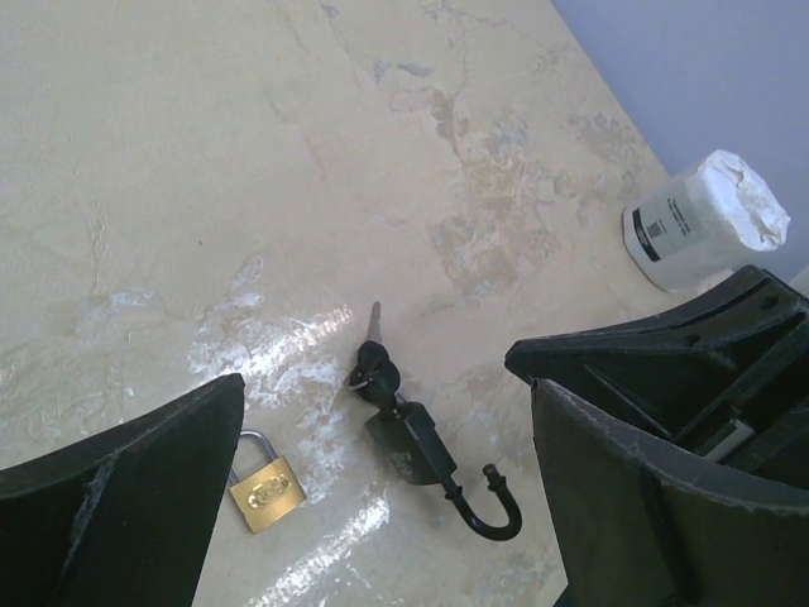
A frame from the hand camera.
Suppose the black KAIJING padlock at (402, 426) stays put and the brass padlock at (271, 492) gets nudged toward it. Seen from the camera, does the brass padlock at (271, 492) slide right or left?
right

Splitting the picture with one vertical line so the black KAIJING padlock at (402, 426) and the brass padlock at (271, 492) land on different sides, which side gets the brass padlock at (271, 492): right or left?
left

